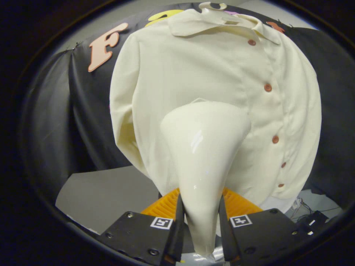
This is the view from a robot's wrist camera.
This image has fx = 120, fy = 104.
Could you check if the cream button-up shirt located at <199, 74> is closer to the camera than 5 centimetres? no
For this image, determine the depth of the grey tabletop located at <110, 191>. 25.2 centimetres
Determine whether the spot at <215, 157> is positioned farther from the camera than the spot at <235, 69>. no
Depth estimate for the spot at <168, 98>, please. 15.0 centimetres
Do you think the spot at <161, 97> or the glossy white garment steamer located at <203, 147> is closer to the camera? the glossy white garment steamer located at <203, 147>
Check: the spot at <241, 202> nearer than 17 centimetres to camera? yes
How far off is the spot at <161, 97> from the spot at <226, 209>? 15.9 centimetres
